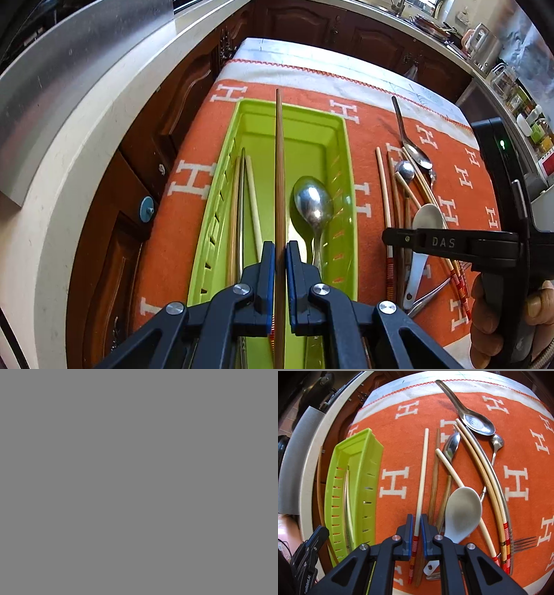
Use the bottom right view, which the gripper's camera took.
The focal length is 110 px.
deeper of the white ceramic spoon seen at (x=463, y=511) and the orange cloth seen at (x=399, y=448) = the orange cloth
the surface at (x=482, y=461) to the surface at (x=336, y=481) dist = 10.0 inches
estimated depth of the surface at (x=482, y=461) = 4.0 inches
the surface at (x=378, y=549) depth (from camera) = 2.7 inches
